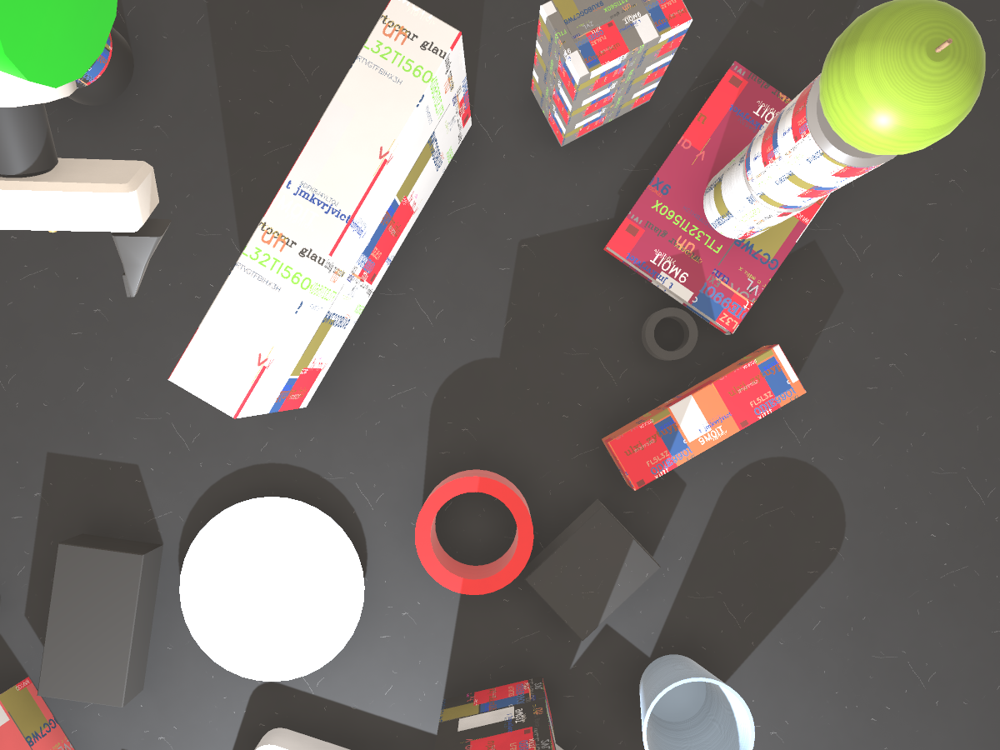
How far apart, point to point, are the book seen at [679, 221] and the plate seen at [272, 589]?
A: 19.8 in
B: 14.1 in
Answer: A
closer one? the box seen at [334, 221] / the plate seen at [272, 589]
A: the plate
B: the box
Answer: B
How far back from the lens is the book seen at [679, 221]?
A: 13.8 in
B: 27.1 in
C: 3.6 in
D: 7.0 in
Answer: B
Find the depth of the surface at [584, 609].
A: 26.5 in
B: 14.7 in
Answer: A
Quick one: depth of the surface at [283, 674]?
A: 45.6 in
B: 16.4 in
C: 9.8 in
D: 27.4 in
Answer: D
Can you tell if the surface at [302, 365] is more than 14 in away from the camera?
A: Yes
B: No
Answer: A
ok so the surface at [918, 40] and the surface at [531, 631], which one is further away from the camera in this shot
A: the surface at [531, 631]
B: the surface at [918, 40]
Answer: A
